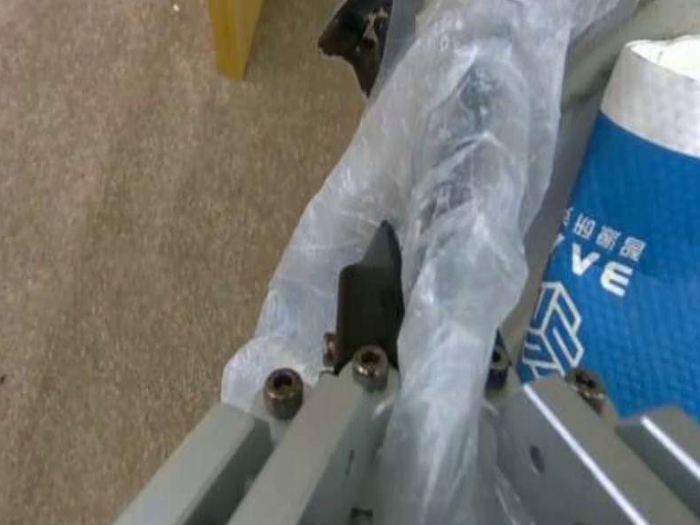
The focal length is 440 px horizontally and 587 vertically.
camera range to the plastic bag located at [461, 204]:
107 mm
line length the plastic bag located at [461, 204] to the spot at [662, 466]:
57 mm
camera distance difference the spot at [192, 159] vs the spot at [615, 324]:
269 mm
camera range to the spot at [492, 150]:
109 mm
